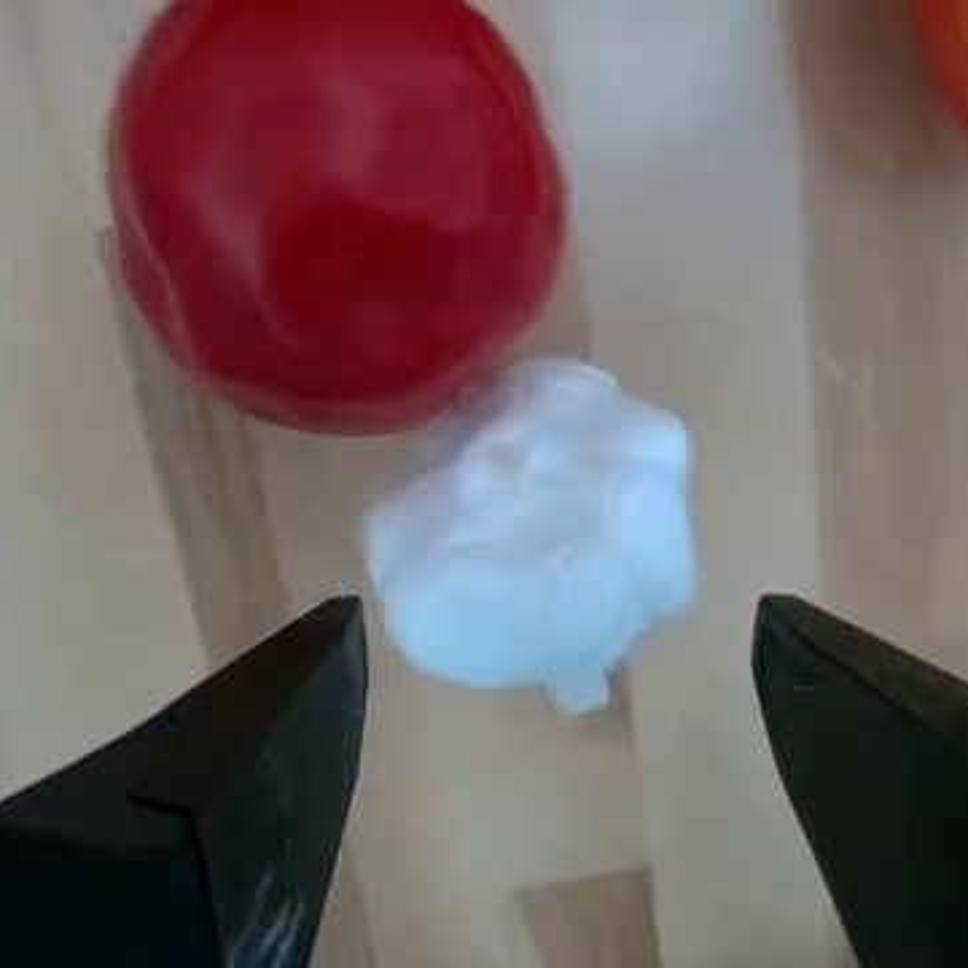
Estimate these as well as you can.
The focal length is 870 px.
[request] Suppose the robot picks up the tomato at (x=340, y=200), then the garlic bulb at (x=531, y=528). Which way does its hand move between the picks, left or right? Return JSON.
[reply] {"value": "right"}
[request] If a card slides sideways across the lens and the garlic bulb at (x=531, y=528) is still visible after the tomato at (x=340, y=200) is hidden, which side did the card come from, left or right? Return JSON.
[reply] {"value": "left"}
